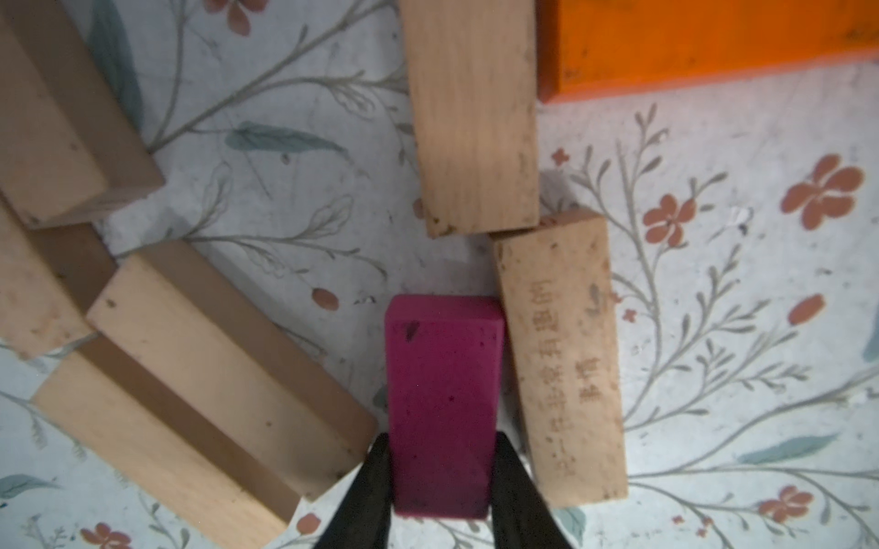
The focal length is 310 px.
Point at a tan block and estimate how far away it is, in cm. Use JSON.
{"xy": [561, 356], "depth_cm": 7.4}
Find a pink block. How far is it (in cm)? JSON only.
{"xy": [445, 379], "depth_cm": 7.4}
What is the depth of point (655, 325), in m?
0.085
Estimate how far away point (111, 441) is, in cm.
8.6
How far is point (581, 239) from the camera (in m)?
0.066
